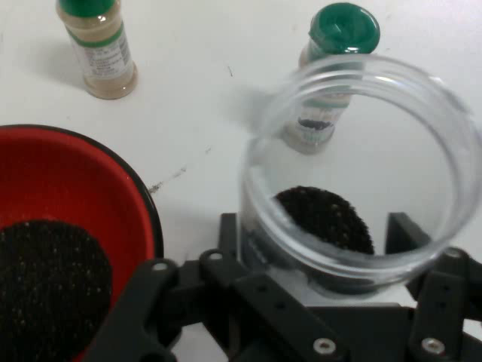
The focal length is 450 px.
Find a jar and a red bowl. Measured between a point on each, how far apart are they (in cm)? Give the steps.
Jar: at (93, 22), depth ≈ 26.9 cm
Red bowl: at (59, 175), depth ≈ 26.8 cm
Gap across the image ≈ 9.2 cm
Depth gap = 26.9 − 26.8 = 0.1 cm
Distance = √(gap across the image² + depth gap²) = √(9.2² + 0.1²) = 9.2 cm
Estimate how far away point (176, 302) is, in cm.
13.2
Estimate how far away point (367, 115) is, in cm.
34.1
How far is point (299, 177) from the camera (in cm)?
31.6
